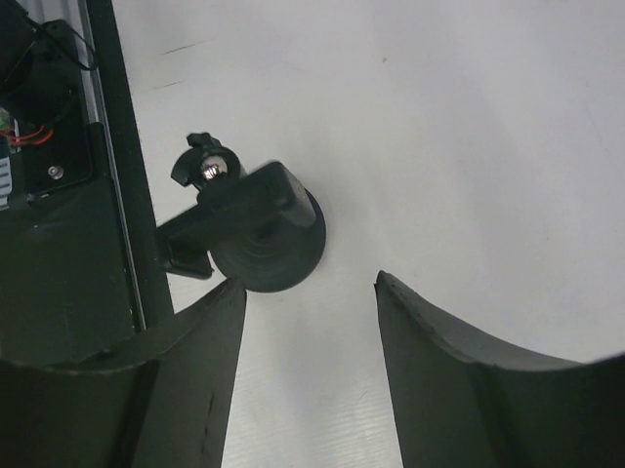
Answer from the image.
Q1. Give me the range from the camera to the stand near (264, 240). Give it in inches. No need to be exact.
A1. Estimated at 13 inches.

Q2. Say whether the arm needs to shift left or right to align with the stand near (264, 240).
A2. Going by the photo, left.

